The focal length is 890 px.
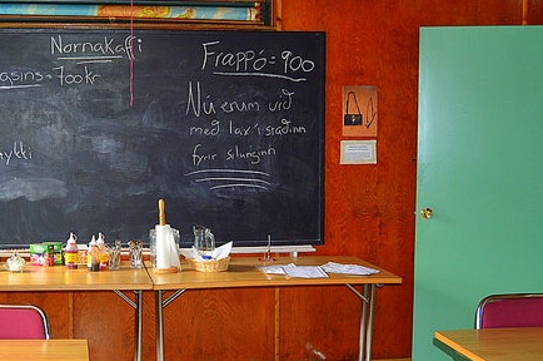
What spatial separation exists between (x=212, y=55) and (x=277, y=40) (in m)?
0.43

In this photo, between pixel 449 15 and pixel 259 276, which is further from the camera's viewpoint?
pixel 449 15

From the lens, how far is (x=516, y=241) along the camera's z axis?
5.69 metres

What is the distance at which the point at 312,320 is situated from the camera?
19.2 ft

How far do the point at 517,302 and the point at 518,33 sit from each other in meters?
2.35

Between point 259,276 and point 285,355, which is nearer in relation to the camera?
point 259,276

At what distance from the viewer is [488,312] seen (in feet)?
12.3

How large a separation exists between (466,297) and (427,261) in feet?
1.07

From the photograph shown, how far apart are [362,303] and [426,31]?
1.73 meters

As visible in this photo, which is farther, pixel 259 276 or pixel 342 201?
pixel 342 201

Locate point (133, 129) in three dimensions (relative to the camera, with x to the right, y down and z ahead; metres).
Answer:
(-0.86, -0.32, 5.51)

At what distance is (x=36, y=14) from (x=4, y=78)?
43 cm

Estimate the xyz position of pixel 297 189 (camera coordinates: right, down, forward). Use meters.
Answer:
(0.16, 0.06, 5.78)

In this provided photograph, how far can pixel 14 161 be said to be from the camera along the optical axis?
5348 mm

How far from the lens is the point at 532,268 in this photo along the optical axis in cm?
569

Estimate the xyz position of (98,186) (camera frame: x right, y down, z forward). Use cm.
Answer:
(-108, 3, 547)

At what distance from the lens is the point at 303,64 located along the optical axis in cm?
575

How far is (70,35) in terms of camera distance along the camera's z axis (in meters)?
5.40

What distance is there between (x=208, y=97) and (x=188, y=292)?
124 centimetres

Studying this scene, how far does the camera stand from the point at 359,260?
5503mm

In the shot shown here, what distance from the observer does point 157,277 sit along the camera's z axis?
473 centimetres
